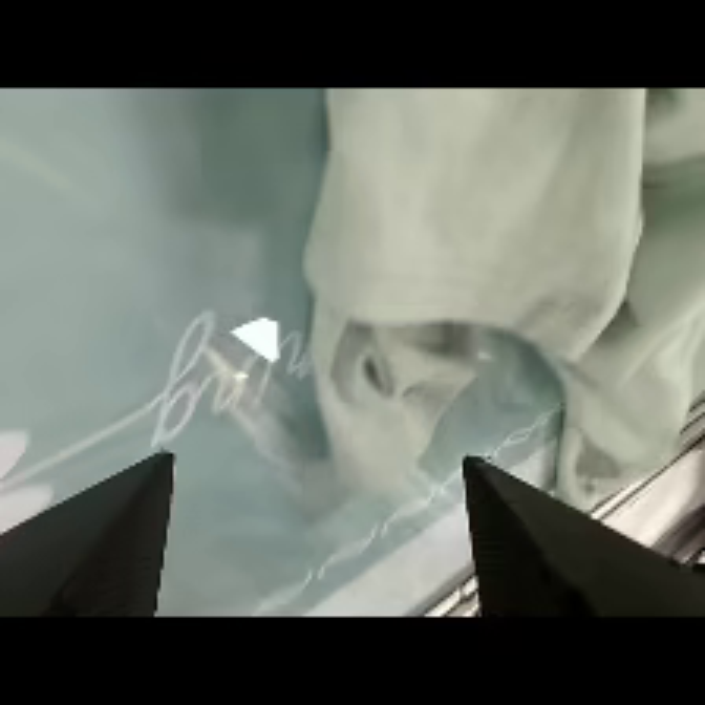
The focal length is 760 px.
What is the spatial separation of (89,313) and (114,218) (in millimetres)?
28

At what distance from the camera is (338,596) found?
34.4 cm

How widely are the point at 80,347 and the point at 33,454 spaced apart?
3.5cm

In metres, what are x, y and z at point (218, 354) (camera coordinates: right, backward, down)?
(-0.036, -0.252, -0.004)

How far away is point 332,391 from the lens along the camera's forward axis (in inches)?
11.39

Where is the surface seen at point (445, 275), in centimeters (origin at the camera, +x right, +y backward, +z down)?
(3.9, -25.0, -3.0)

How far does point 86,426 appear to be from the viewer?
232 millimetres

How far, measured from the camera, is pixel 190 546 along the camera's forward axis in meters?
0.277

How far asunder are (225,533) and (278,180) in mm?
132

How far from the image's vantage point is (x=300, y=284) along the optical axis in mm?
262

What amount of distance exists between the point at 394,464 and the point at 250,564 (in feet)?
0.250

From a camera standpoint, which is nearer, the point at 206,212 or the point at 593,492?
the point at 206,212

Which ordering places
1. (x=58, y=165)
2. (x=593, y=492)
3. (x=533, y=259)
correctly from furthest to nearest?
1. (x=593, y=492)
2. (x=533, y=259)
3. (x=58, y=165)

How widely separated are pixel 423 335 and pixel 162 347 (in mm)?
113

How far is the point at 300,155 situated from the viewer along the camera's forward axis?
243mm

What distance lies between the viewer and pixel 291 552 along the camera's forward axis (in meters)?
0.312

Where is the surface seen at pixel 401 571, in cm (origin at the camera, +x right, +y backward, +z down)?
(3.5, -36.6, 10.0)

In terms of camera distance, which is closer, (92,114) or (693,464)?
(92,114)

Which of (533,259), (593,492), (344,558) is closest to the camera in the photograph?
(533,259)

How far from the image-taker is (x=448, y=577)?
39.5 cm

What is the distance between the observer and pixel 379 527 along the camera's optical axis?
13.45 inches

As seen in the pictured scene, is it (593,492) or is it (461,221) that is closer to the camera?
(461,221)
